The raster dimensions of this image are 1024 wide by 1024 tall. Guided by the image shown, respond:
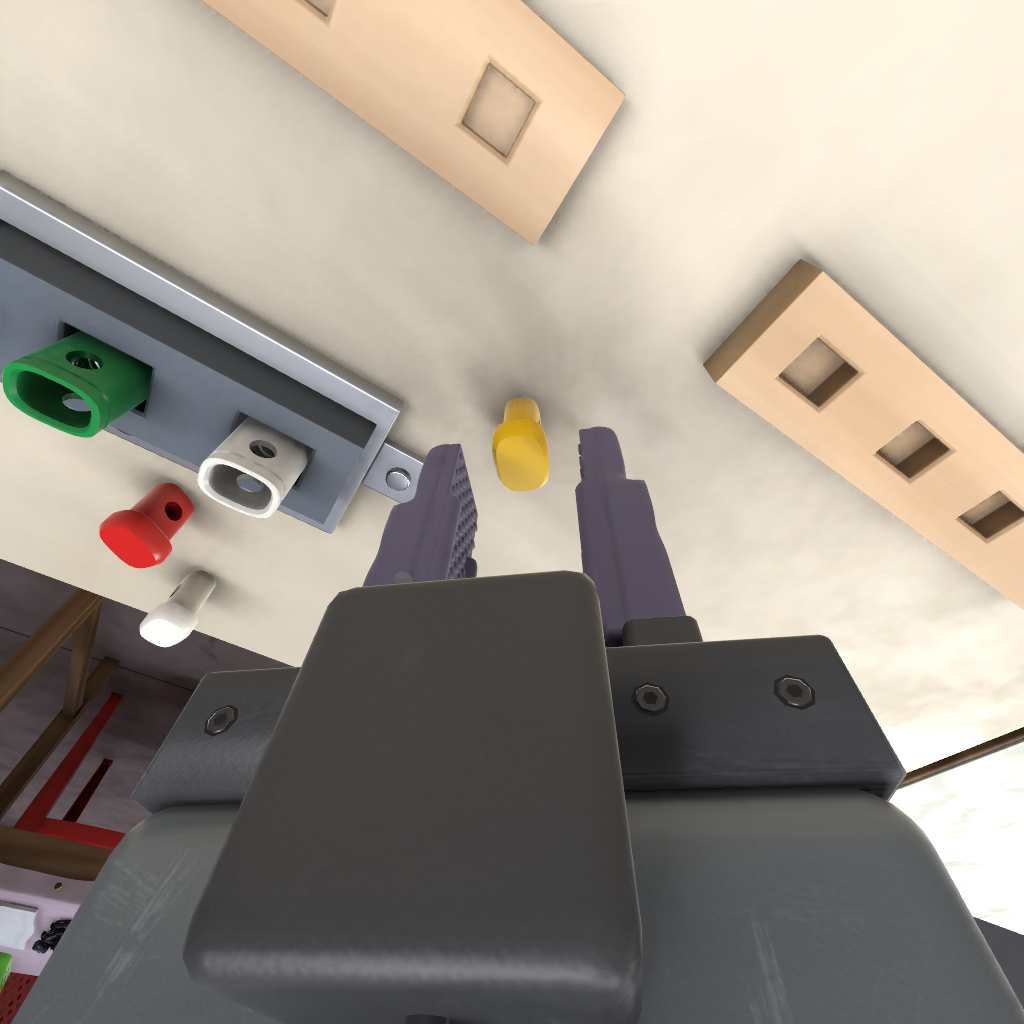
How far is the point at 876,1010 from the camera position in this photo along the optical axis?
4.1 centimetres

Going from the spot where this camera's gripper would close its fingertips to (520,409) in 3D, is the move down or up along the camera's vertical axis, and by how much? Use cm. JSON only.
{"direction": "up", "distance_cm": 2.4}

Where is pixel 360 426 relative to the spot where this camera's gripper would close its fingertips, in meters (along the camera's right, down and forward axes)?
(-0.058, -0.018, 0.020)

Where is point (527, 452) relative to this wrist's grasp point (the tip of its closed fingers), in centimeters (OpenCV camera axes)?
(0.1, -0.7, 0.3)

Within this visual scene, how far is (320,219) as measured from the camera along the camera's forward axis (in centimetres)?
15.2

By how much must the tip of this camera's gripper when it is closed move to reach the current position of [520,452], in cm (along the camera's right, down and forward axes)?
(-0.1, -0.7, 0.3)

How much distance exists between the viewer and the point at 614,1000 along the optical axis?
3.2 cm

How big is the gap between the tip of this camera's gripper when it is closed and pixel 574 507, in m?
0.06

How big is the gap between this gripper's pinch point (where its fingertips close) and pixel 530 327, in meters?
0.05

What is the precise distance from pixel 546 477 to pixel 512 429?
0.02 m

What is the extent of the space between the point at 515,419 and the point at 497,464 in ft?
0.06

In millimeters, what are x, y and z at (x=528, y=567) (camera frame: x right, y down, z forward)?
(8, 26, 237)

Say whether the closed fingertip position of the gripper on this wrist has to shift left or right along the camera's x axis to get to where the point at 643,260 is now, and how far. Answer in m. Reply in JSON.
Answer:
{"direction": "right", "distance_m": 0.036}

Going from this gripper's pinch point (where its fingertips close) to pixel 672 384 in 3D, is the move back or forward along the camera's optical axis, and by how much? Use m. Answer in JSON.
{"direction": "forward", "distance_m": 0.021}

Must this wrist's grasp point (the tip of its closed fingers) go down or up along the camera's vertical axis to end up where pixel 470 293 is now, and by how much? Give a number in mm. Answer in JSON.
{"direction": "up", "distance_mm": 59}

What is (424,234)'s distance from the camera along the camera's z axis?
153 millimetres

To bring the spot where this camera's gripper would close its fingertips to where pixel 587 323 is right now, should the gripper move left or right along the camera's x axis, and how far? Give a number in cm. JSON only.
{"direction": "right", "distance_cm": 2.1}

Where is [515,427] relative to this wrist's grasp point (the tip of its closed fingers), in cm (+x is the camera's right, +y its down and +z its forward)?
(-0.3, -1.5, 0.1)

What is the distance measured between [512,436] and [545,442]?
11 mm

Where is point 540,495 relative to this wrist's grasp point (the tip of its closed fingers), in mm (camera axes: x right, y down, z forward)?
(8, 5, 53)
